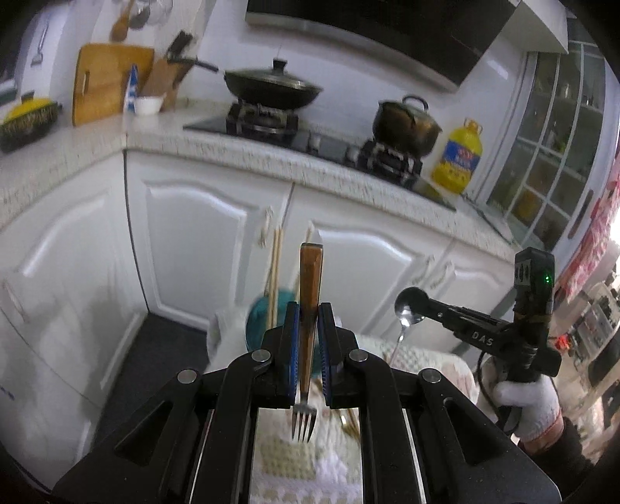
> Does the camera see the point at x=330, y=194 from a shorter distance than the point at x=128, y=335? Return a boolean.
True
> Is the point at x=417, y=136 nearer to the point the photo was taken from than the point at x=223, y=327? Return a boolean.
False
> Work out how far the point at x=181, y=229 is from the camera's viewpoint. Give it in inches.
About 22.6 in
> The point at x=125, y=211 — depth? Give it in inches.
About 20.8 in
